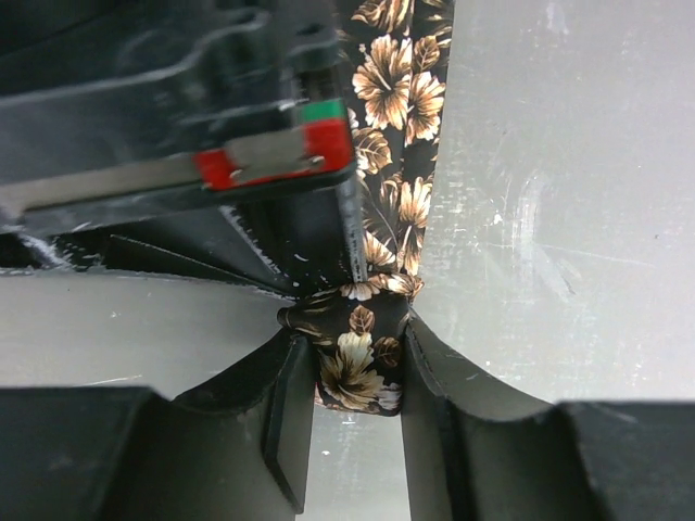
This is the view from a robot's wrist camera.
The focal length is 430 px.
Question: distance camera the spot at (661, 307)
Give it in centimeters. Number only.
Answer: 15.6

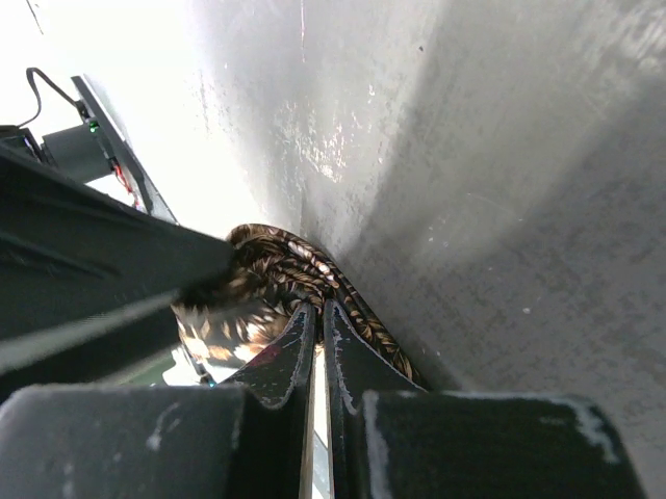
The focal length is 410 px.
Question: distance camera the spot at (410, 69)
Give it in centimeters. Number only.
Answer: 7.5

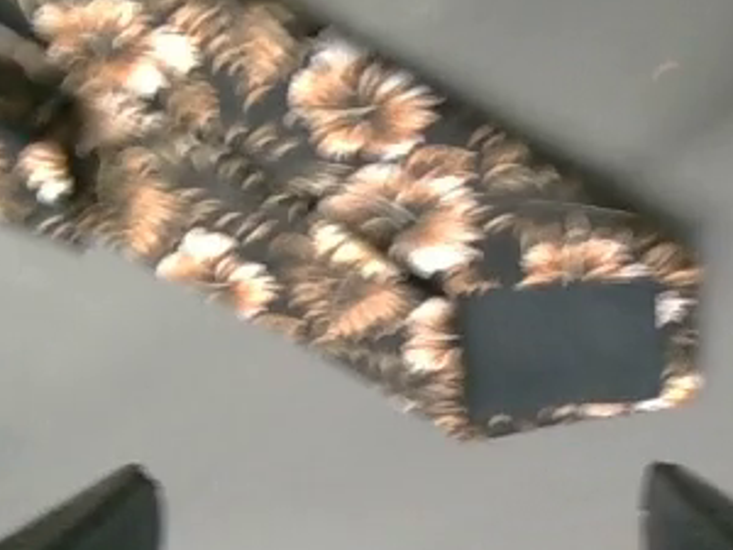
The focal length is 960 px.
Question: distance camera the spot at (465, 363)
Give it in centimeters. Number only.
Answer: 21.4

